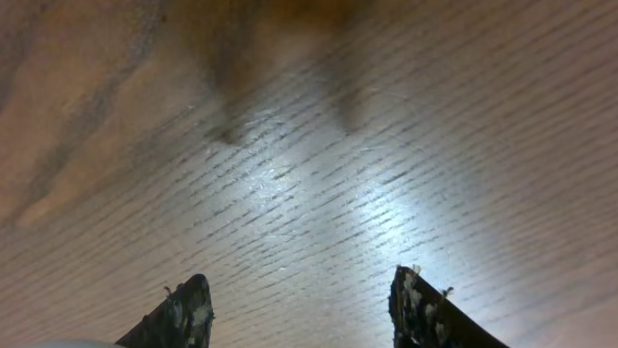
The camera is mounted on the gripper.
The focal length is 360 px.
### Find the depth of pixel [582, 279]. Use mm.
157

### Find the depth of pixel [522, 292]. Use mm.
161

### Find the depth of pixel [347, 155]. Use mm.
121

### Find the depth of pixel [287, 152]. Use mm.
120

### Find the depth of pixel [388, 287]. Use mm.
158

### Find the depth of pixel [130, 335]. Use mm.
63

